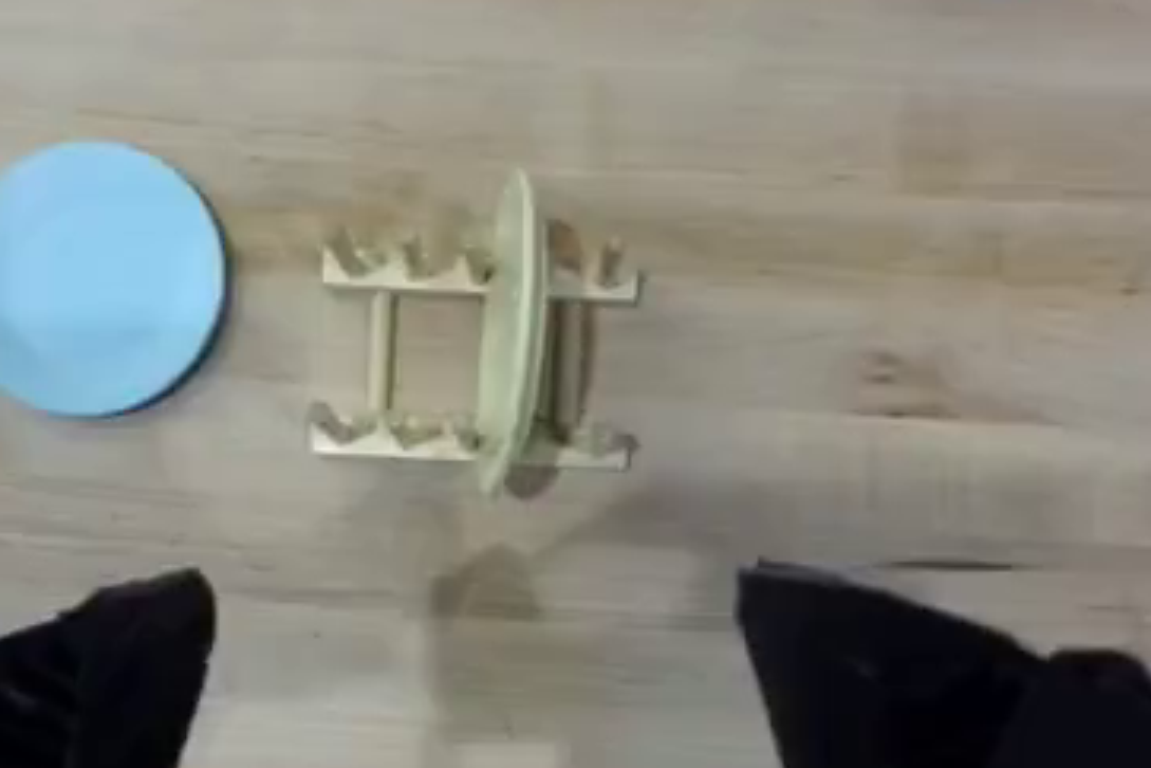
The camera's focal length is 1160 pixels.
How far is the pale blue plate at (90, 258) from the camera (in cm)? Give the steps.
Real size ≈ 11.3 cm
Edges: (90, 144), (90, 414)
Size in the image = 414 - 144 = 270 px
Distance = focal length · real size / size in the image = 1160 · 11.3 / 270 = 48.5 cm
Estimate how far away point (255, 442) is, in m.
0.48
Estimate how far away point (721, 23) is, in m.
0.48
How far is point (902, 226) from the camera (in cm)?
47.1
